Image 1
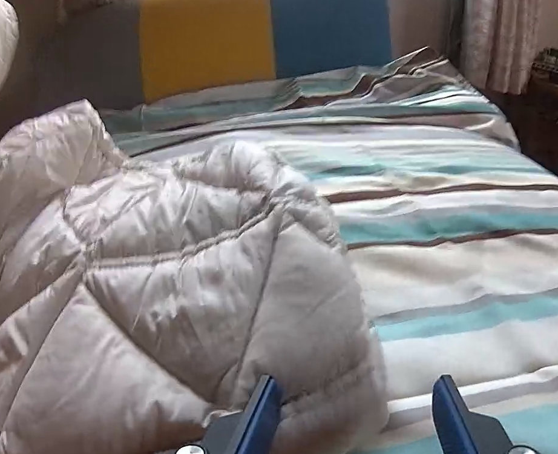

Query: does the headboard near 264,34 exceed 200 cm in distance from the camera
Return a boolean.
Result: False
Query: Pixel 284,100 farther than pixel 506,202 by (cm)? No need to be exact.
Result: ~68 cm
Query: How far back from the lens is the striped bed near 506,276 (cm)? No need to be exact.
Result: ~24 cm
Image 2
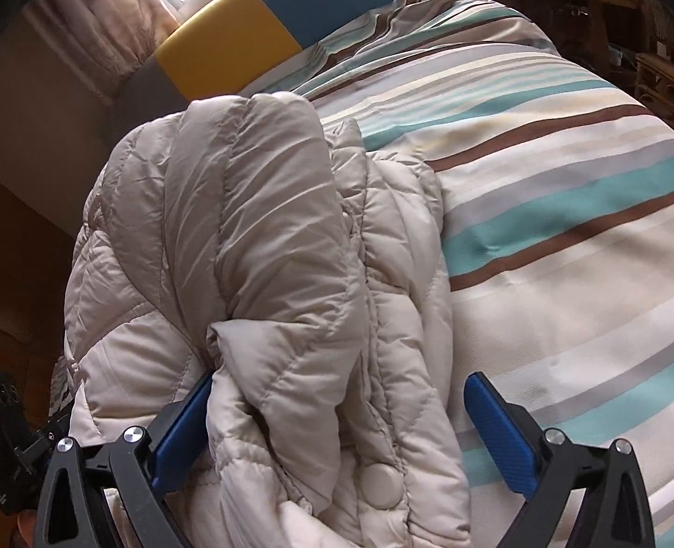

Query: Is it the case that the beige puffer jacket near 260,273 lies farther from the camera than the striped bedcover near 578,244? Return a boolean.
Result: False
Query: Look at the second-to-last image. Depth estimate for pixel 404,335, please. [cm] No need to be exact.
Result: ~20 cm
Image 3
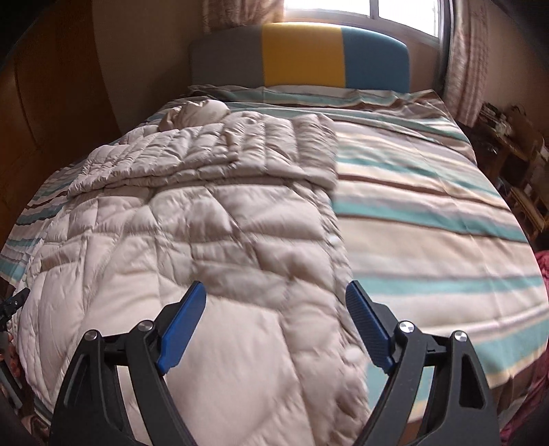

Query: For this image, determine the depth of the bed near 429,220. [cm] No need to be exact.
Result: ~23 cm
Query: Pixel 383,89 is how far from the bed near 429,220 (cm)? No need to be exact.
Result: ~93 cm
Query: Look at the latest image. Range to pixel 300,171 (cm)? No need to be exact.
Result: ~26 cm
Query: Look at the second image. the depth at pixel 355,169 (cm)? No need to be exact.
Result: ~13 cm
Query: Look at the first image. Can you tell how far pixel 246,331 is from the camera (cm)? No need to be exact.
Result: ~14 cm
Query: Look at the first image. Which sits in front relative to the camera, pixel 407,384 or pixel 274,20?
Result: Pixel 407,384
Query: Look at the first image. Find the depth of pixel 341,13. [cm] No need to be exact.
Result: ~104 cm
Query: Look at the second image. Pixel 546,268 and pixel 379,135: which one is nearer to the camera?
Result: Pixel 546,268
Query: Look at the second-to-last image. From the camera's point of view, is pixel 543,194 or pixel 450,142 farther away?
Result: Pixel 450,142
